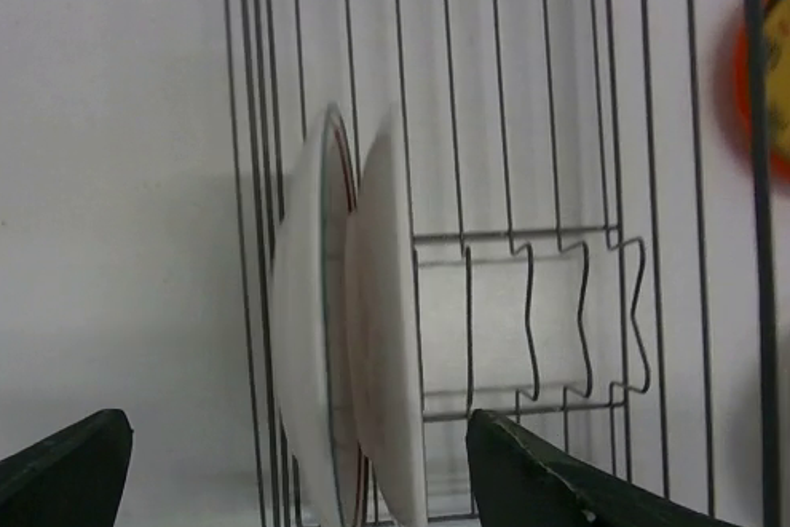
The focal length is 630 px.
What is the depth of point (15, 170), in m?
0.364
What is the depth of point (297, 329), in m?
0.198
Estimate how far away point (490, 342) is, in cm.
39.3
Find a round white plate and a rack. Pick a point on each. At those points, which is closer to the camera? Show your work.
Round white plate: pixel (380, 251), depth ≈ 20.2 cm
Rack: pixel (567, 265), depth ≈ 39.7 cm
Depths: 20.2 < 39.7
Closer: round white plate
